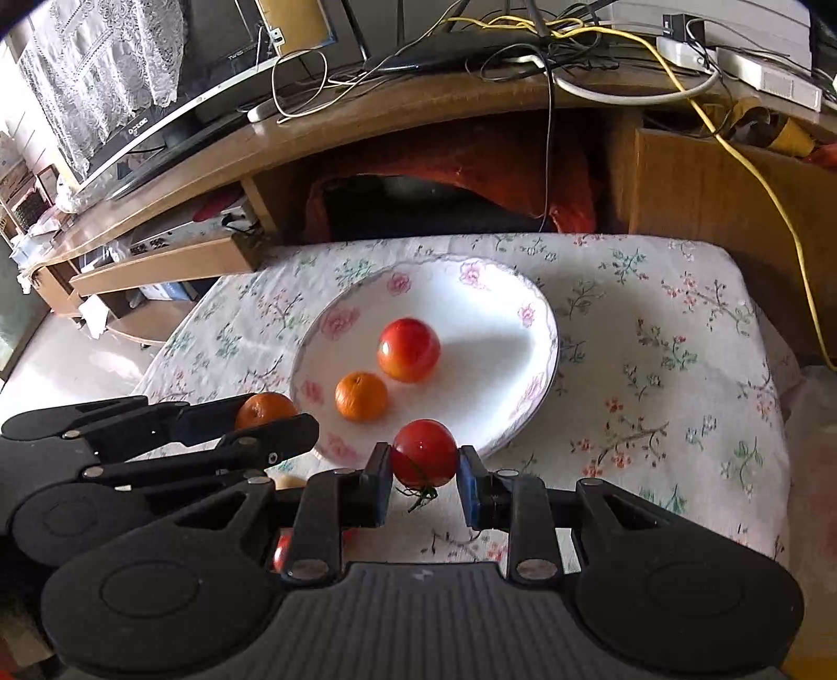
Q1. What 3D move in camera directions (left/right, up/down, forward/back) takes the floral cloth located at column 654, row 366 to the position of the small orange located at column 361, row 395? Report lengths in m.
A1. left 0.191 / down 0.018 / forward 0.018

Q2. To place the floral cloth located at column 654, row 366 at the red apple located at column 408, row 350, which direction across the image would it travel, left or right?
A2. left

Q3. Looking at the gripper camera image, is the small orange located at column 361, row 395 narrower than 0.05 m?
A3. yes

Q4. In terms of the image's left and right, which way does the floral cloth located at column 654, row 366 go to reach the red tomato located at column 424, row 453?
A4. left

